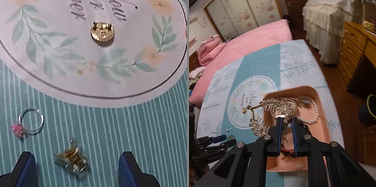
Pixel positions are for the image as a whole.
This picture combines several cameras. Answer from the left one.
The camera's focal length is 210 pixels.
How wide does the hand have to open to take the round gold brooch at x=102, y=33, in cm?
1.9 cm

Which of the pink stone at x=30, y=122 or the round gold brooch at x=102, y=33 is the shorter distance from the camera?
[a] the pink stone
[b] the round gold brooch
[a] the pink stone

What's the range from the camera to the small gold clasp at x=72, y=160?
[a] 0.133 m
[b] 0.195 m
[a] 0.133 m

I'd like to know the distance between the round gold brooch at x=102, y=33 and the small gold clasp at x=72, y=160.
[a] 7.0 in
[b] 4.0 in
[b] 4.0 in

